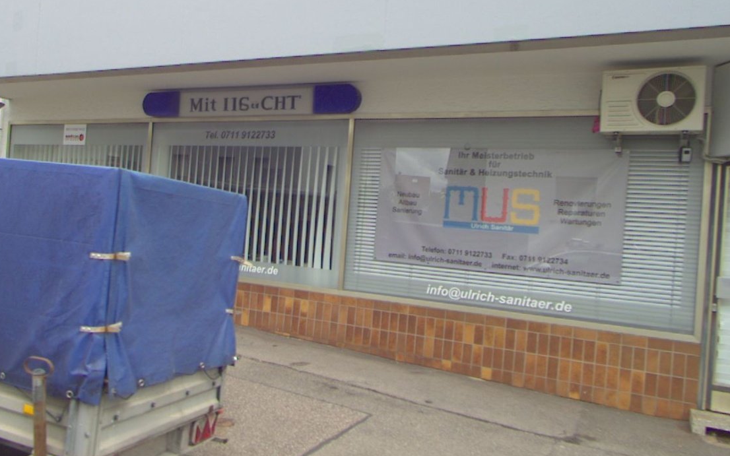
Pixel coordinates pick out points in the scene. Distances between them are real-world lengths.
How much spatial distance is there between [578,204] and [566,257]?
0.50m

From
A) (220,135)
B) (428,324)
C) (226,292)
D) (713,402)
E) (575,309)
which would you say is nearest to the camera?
(226,292)

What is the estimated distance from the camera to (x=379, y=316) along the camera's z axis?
7.29m

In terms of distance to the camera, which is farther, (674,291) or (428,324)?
(428,324)

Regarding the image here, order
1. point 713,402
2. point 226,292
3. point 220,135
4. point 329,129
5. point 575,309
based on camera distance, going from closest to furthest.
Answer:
point 226,292 → point 713,402 → point 575,309 → point 329,129 → point 220,135

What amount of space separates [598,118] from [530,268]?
1505 millimetres

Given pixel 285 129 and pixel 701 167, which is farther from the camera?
pixel 285 129

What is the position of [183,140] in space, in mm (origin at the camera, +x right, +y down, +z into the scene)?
(-2433, -1137, 8487)

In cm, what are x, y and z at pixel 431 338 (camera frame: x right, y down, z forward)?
(67, 111, 706)

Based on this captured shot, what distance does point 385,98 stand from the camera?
24.2 feet

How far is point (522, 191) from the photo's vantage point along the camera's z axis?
681cm

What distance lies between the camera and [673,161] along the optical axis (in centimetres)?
639

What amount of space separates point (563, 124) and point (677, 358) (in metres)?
2.27

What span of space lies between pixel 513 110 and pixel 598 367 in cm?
250

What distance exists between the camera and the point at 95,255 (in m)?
2.42

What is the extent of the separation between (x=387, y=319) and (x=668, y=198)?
290 cm

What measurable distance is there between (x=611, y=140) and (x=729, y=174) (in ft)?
3.16

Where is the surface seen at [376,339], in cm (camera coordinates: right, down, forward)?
(11, 118, 728)

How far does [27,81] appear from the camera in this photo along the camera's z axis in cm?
777

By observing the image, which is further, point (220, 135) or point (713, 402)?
point (220, 135)

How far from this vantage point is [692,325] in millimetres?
6270

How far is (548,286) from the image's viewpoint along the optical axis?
22.1ft

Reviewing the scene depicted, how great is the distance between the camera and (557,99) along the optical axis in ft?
22.1
